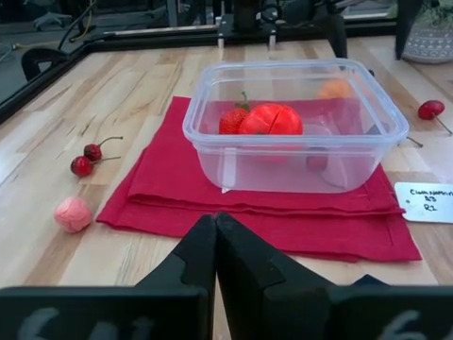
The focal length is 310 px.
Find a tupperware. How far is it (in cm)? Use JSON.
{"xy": [325, 161], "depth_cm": 24.9}
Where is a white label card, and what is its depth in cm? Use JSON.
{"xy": [431, 201], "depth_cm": 25.8}
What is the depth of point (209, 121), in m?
0.351
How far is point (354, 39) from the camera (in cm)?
65.3
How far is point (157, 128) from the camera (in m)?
0.414
